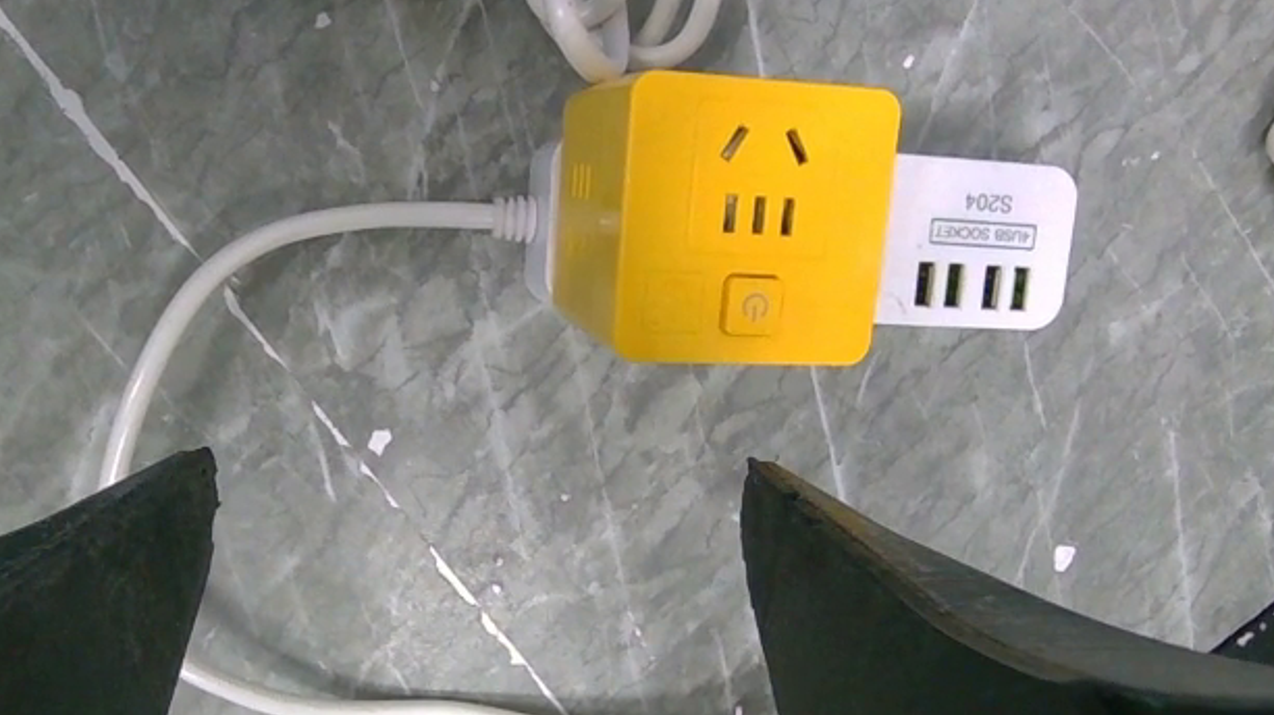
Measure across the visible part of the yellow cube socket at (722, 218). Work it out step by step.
Actual size ≈ 5.8 cm
Edges: (710, 363), (735, 77)
Size in the image = √((735 - 710)² + (363 - 77)²) = 287 px
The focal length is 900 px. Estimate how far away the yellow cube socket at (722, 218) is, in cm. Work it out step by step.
Distance from the camera = focal length · actual size / size in the image = 900 · 5.8 / 287 = 18.2 cm
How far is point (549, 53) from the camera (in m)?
0.26
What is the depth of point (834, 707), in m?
0.10
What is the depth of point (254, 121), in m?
0.25
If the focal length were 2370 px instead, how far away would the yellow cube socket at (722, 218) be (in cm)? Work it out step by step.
Distance from the camera = focal length · actual size / size in the image = 2370 · 5.8 / 287 = 47.9 cm
